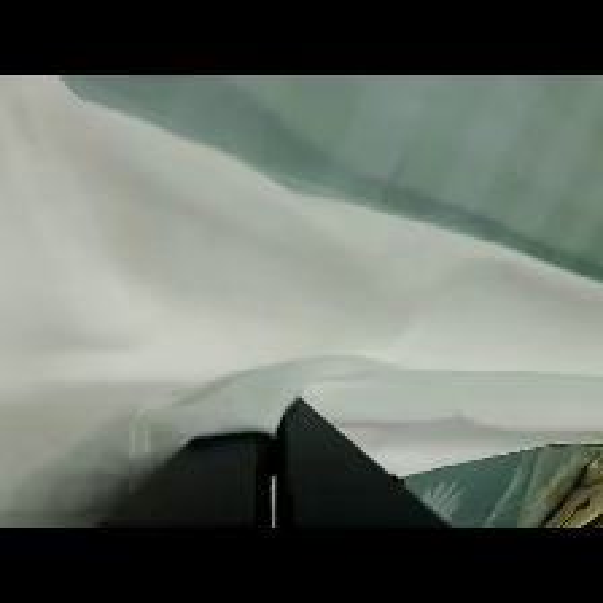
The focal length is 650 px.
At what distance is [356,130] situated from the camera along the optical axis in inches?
10.33

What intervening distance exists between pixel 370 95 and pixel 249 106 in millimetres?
59

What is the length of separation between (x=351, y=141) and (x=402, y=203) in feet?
0.17

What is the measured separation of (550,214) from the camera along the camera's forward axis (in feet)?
1.30

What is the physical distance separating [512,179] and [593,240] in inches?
5.71

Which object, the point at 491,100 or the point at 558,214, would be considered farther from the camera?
the point at 558,214

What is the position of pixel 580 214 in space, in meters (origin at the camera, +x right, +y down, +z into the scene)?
(0.195, -0.064, 0.422)

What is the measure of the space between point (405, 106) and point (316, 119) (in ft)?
0.16

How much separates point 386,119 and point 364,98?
0.02 metres

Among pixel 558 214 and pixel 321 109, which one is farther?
pixel 558 214

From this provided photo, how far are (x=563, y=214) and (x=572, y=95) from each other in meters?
0.09

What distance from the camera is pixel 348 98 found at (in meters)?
0.25

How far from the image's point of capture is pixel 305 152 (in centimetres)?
25.0

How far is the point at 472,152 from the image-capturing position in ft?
1.04

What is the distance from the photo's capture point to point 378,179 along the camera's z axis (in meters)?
0.28

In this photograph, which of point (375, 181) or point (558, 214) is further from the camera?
point (558, 214)

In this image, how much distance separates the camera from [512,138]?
33.1 centimetres

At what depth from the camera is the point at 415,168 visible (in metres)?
0.30

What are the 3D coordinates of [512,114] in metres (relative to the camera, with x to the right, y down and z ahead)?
(0.115, -0.098, 0.322)

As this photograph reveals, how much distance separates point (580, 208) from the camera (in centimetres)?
41.8

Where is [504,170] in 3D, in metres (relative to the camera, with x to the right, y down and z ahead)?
(0.118, -0.074, 0.341)
